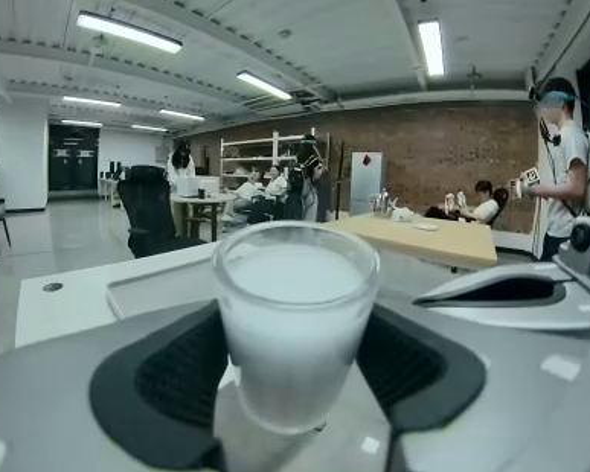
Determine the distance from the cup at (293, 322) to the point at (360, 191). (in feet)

9.9 ft

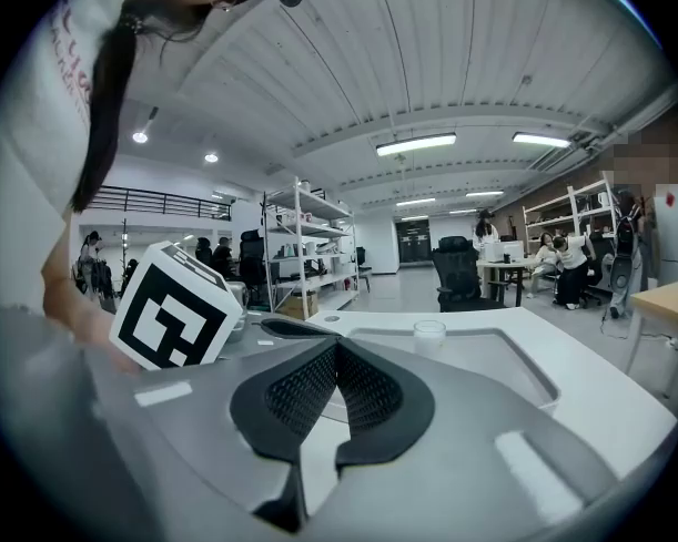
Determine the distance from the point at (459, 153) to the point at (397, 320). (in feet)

10.0 ft

